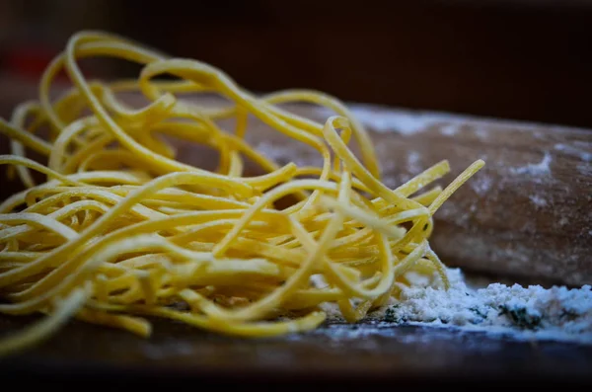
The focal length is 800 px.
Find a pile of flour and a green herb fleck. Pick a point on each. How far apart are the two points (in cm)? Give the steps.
Pile of flour: pixel (491, 308), depth ≈ 20.7 cm
Green herb fleck: pixel (521, 317), depth ≈ 19.9 cm
Offset across the image ≈ 0.6 cm
Depth offset = 20.7 − 19.9 = 0.8 cm
Total distance = √(offset across the image² + depth offset²) = √(0.6² + 0.8²) = 1.0 cm
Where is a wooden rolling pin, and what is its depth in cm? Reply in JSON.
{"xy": [487, 206], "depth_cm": 25.5}
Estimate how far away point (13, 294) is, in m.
0.200
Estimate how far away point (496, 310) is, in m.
0.205
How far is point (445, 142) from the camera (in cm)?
27.0
